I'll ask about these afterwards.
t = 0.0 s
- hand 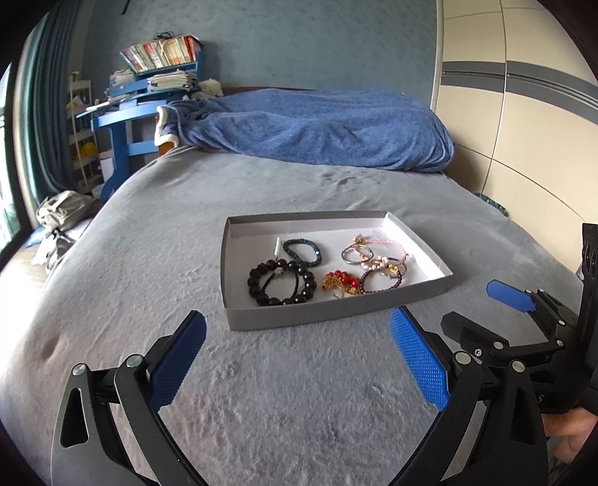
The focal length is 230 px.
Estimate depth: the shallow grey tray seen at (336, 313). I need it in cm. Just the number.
23
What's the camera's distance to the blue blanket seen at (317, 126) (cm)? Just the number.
88
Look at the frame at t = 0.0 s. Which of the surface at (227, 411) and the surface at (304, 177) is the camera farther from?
surface at (304, 177)
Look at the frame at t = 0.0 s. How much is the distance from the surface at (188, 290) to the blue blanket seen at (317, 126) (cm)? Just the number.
86
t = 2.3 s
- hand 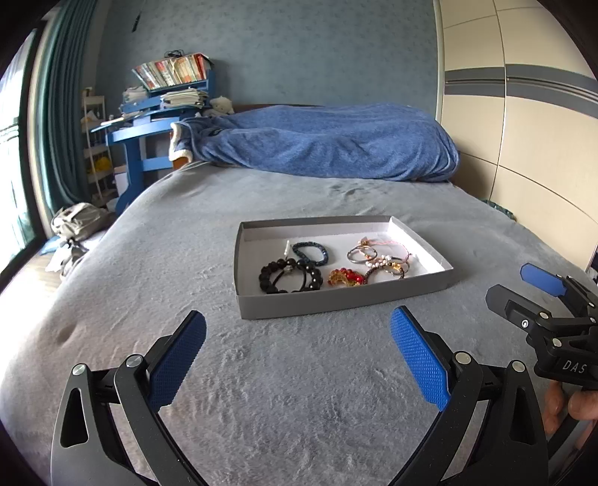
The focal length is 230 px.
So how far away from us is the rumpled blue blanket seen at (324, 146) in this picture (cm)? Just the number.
93
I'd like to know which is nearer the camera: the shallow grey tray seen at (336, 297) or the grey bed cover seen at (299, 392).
grey bed cover
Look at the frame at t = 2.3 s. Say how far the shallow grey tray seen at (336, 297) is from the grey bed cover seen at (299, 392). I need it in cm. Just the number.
11
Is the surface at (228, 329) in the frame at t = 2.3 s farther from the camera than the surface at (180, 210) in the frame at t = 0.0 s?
no
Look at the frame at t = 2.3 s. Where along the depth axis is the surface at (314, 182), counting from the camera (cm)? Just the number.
79
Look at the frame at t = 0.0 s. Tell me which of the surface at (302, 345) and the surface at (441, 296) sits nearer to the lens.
surface at (302, 345)
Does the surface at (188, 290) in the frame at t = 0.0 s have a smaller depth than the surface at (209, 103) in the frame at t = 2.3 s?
yes
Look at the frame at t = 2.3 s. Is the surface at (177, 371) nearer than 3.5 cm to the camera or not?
no
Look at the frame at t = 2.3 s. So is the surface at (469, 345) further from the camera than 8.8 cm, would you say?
yes
